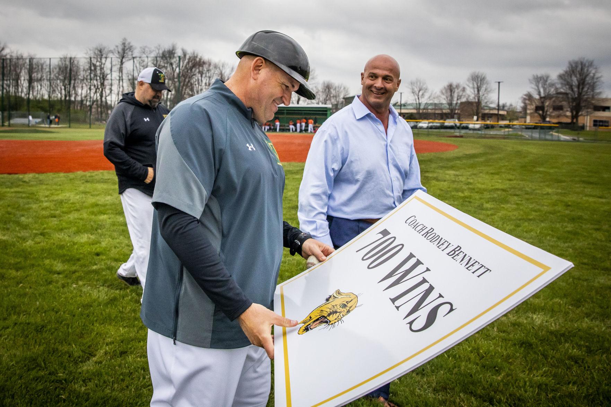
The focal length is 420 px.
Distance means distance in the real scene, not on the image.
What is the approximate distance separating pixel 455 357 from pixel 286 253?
3161mm

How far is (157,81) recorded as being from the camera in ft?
14.4

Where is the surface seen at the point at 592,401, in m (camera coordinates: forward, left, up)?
(3.18, -2.16, -1.49)

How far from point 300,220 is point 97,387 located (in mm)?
2034

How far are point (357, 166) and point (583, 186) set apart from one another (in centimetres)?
1372

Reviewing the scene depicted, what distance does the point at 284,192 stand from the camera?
10.9 metres

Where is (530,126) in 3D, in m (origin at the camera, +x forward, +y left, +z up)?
(52.09, -27.66, 9.43)

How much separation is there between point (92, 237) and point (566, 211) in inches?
405

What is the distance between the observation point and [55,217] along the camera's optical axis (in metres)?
8.09

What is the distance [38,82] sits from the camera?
159 feet

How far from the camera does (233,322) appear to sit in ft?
5.34

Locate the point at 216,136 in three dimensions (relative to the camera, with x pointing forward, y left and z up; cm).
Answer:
(146, 31, 23)

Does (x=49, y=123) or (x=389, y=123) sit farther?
(x=49, y=123)

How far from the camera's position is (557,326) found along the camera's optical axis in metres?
4.38

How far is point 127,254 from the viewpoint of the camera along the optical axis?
6.15m

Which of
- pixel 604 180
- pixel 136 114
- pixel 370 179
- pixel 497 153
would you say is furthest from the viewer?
pixel 497 153

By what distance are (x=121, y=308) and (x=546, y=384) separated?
403 cm

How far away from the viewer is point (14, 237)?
670cm

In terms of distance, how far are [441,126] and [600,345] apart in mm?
47399

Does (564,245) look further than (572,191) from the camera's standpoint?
No

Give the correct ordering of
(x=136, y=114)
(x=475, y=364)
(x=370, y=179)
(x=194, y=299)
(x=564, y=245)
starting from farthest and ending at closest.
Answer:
(x=564, y=245) > (x=136, y=114) > (x=475, y=364) > (x=370, y=179) > (x=194, y=299)

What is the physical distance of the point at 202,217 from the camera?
149 cm

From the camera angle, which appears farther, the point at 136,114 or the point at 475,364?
the point at 136,114
